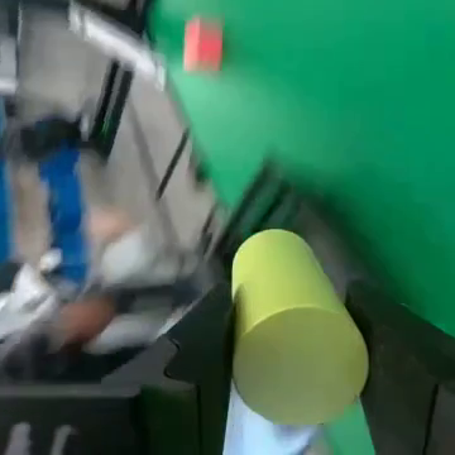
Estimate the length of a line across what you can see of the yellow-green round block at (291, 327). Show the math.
Actual size ≈ 2.5 cm
Edge pixels: (234, 328), (357, 326)
Size in the image = √((357 − 234)² + (328 − 326)²) = 123 px
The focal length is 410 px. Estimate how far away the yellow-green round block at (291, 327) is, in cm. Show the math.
Depth = focal length × actual size ÷ size in the image = 410 × 2.5 ÷ 123 = 8.3 cm
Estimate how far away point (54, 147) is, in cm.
67.5
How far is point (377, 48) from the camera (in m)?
0.266
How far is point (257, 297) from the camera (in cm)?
9.0
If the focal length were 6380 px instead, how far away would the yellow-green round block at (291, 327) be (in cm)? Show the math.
Depth = focal length × actual size ÷ size in the image = 6380 × 2.5 ÷ 123 = 129.7 cm
